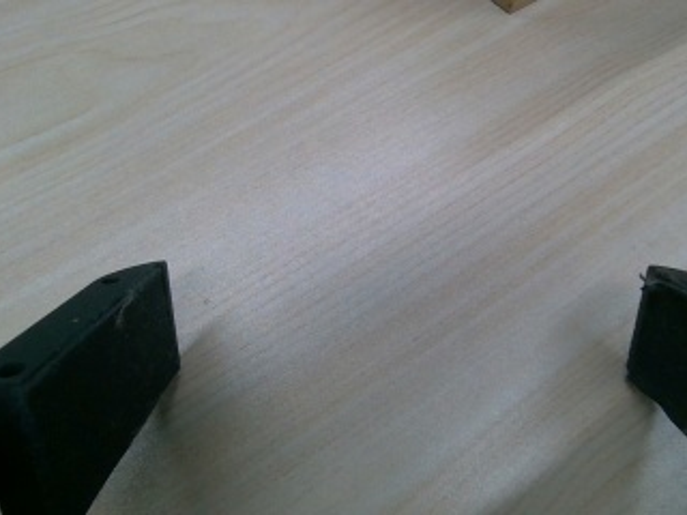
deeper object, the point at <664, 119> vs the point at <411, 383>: the point at <664, 119>
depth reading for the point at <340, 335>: 9.8 centimetres
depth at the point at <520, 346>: 9.6 centimetres
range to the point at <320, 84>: 13.1 centimetres
